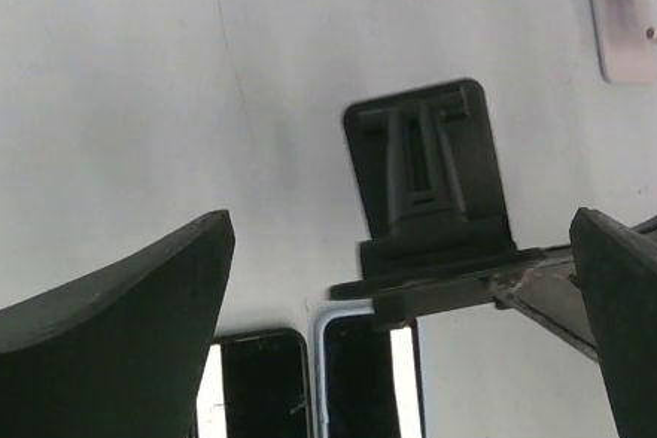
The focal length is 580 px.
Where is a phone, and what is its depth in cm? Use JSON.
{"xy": [367, 368], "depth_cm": 39.6}
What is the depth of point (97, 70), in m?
0.370
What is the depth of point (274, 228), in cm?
39.8
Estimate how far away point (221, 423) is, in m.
0.353
